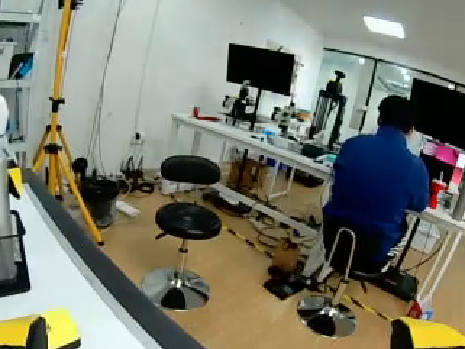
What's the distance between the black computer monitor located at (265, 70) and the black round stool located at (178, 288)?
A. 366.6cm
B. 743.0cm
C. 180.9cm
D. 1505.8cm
C
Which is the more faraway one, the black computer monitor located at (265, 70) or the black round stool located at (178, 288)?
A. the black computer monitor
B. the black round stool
A
